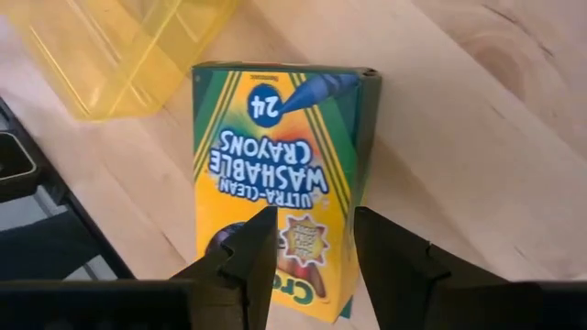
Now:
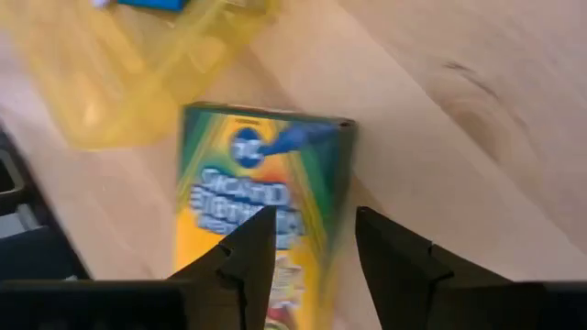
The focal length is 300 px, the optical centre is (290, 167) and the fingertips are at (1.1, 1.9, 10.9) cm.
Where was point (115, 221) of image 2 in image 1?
[130, 195]
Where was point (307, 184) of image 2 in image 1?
[329, 140]
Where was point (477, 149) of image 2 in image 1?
[500, 86]
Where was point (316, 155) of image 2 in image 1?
[338, 108]
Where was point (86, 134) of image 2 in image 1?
[90, 109]
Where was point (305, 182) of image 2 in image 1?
[326, 138]
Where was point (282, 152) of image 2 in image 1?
[301, 108]
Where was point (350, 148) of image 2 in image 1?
[377, 101]
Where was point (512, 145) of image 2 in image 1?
[538, 78]
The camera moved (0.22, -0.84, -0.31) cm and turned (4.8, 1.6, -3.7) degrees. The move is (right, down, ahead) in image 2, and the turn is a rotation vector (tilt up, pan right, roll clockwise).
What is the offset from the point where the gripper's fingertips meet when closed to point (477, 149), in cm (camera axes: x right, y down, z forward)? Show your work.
Match in image 1: (500, 86)
Lens distortion: small
With the camera's turn undone = (500, 86) rotated by (-4.8, -1.6, 3.7) degrees = (488, 127)
Parallax in y = 127 - 149 = -22 px
Pixels from centre = 127 - 167 = -40 px
Depth = (focal length * move down - pixels from centre * move ahead) / parallax = (300 * (-0.84) - (-40) * (-0.31)) / (-22) = (-252 - 12.4) / (-22) = -264.4 / (-22) = 12.0 cm
Right of the camera = (x - centre x) * depth / focal length = (477 - 290) * 12.0 / 300 = 7.5 cm
Down from the camera = (y - centre y) * depth / focal length = (149 - 167) * 12.0 / 300 = -0.7 cm
From the fingertips = (right, down, depth) - fingertips = (7.5, -0.7, 12.0) - (1.1, 1.9, 10.9) = (6.4, -2.6, 1.1) cm
Is that point where the fingertips would close? no
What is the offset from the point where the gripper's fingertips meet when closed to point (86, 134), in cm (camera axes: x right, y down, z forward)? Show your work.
Match in image 1: (90, 109)
Lens distortion: small, but the shift is too small to rely on once the turn is undone
Estimated depth ≈ 20.4 cm
Right of the camera ≈ -14.1 cm
Down from the camera ≈ -2.3 cm
From the fingertips = (right, down, depth) - fingertips = (-14.1, -2.3, 20.4) - (1.1, 1.9, 10.9) = (-15.2, -4.2, 9.5) cm
Is that point where the fingertips would close? no
